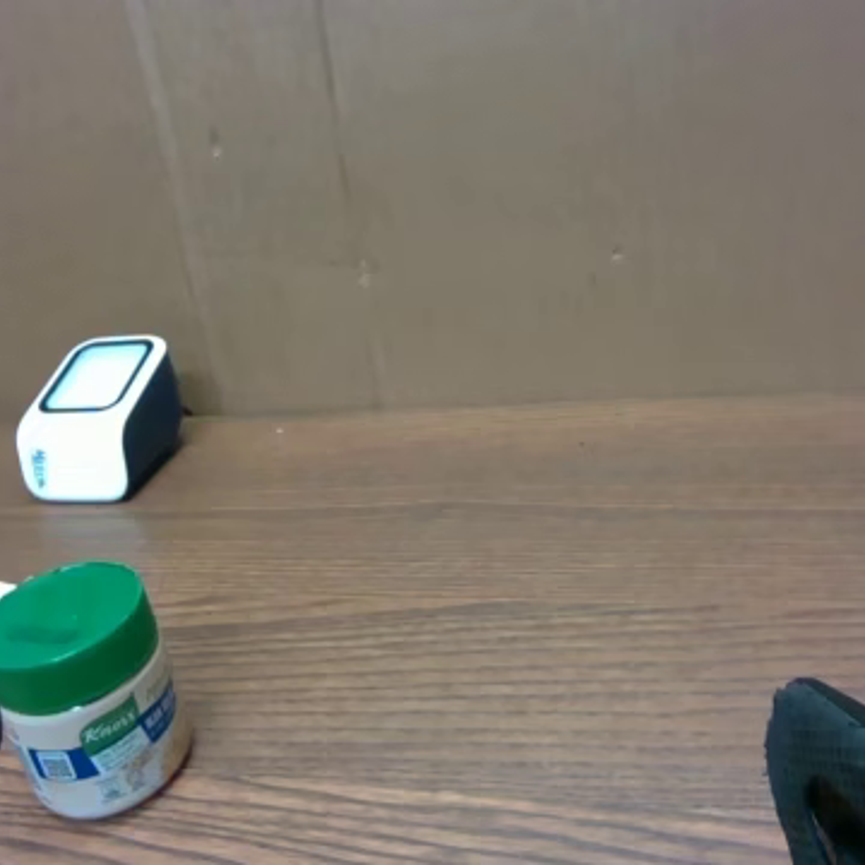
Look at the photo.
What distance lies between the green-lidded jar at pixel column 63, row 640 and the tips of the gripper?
9.3 in

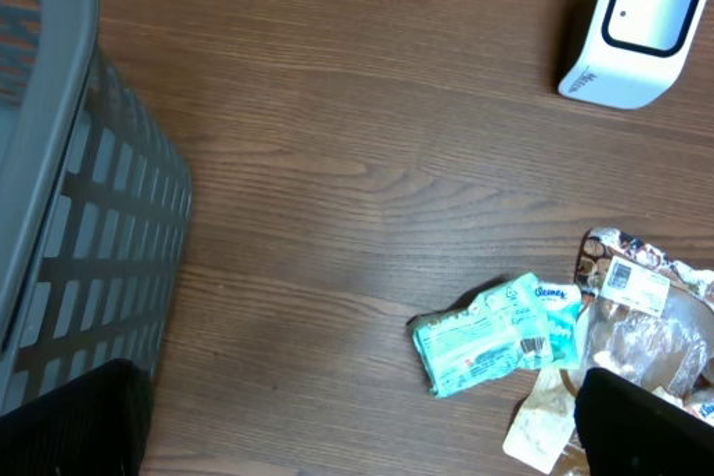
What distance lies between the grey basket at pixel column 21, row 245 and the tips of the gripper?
4.8 in

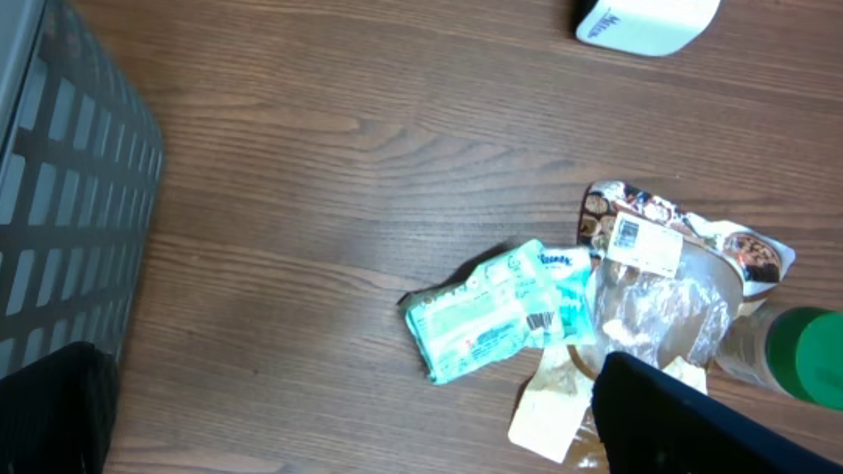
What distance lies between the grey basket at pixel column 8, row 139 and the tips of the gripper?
5.3 in

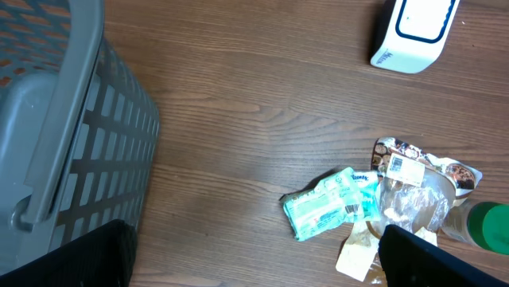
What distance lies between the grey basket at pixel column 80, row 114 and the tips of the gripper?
5.2 in

